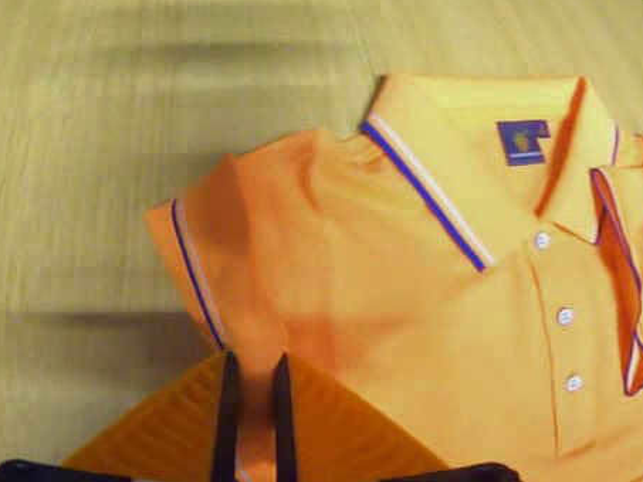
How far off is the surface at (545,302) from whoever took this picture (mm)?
218 mm.
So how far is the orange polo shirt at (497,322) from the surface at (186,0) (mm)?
279 mm.
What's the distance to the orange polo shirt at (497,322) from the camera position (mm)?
211 mm.
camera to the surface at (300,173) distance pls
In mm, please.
215 mm.
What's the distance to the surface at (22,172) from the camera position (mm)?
195 mm.
